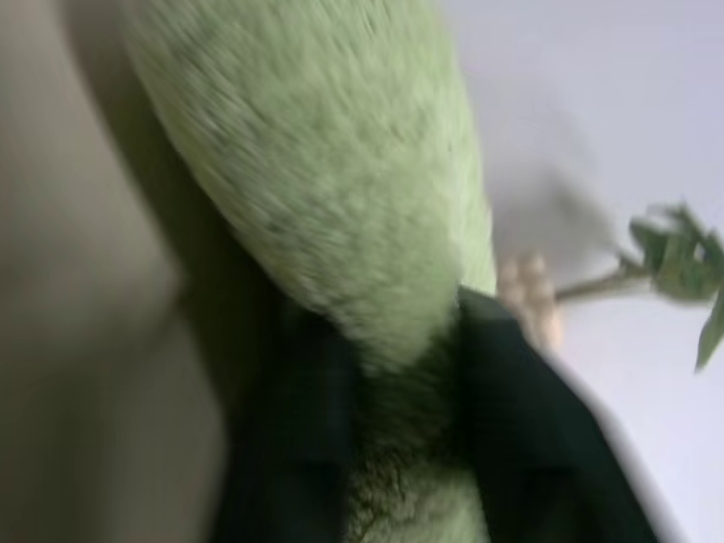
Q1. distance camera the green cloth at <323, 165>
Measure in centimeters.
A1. 6.4 centimeters from the camera.

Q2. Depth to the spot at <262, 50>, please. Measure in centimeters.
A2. Roughly 5.9 centimeters.

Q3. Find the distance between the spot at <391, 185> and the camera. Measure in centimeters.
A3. About 6.7 centimeters from the camera.

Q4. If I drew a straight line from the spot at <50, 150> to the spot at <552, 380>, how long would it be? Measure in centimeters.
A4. roughly 7.4 centimeters

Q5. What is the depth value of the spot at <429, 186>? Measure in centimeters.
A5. Looks like 7.1 centimeters.

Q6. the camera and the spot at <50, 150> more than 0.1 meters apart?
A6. no

